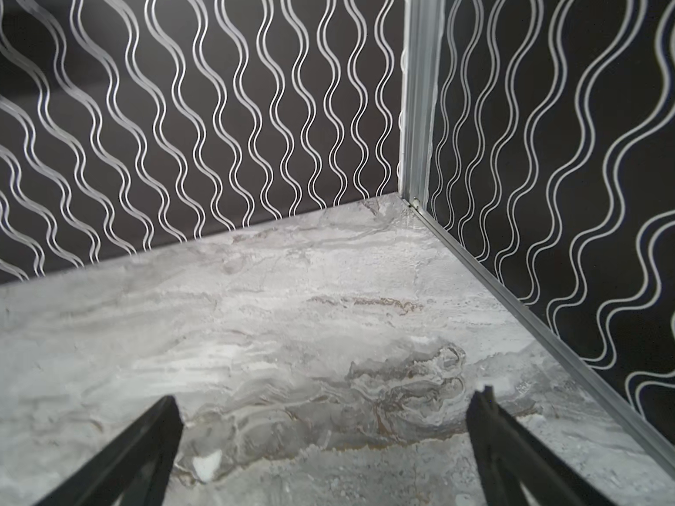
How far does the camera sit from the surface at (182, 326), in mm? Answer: 318 millimetres
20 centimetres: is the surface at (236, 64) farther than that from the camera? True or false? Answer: True
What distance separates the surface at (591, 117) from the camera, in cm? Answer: 23.8 centimetres
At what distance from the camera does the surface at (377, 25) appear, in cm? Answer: 40.0 centimetres
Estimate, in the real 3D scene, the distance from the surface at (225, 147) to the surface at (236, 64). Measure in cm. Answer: 10.7 centimetres
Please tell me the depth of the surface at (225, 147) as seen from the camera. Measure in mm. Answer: 428 millimetres
